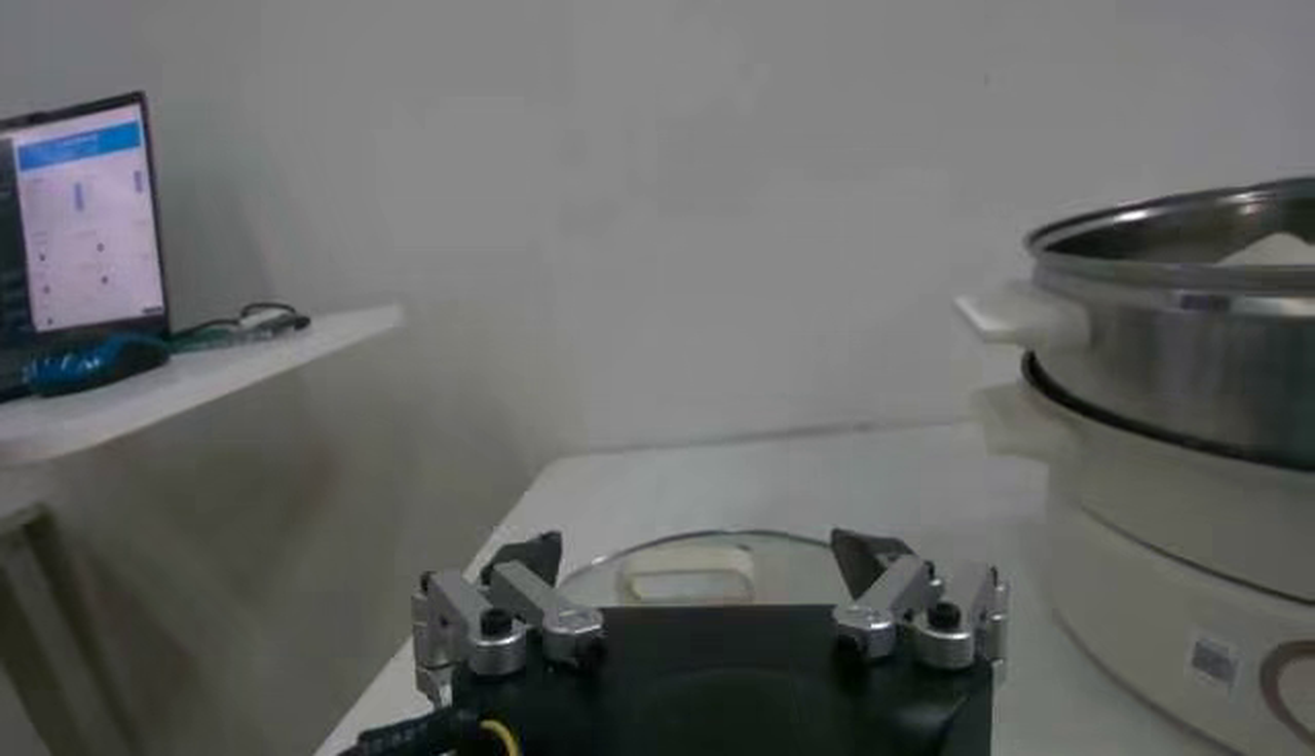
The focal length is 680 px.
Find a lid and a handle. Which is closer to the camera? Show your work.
Lid: pixel (705, 568), depth ~ 38.7 cm
Handle: pixel (1024, 315), depth ~ 31.5 cm
Depths: 31.5 < 38.7
Answer: handle
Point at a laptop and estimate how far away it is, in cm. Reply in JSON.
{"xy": [79, 208], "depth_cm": 71.4}
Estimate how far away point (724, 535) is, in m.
0.548
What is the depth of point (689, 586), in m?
0.386
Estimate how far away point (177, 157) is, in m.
0.773
